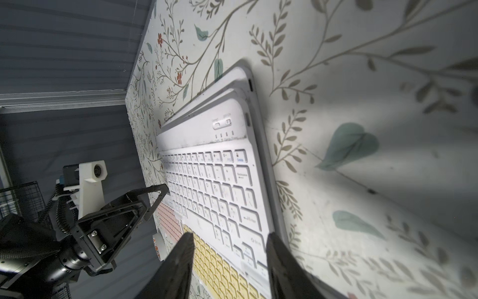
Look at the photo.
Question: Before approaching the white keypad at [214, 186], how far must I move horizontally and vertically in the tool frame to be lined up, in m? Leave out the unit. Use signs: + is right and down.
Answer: -0.019, 0.025

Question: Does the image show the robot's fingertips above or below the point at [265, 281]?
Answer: above

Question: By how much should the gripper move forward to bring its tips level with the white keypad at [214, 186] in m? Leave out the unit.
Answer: 0.077

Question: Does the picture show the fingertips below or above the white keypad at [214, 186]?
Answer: below

